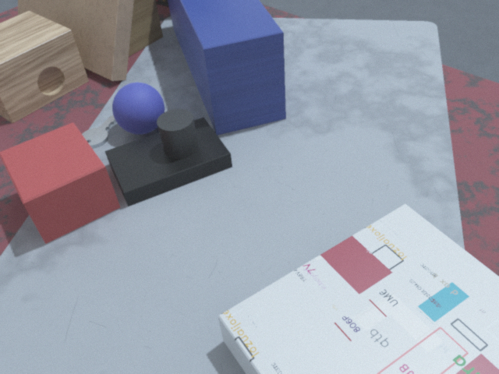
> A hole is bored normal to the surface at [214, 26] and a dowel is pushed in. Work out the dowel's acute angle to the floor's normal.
0°
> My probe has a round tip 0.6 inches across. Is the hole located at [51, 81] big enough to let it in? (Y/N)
Y
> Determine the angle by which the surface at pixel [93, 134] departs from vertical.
90°
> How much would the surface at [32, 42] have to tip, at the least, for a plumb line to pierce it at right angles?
0°
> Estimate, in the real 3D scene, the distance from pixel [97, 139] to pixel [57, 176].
3.7 inches
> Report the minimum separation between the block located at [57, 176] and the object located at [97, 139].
0.8 inches
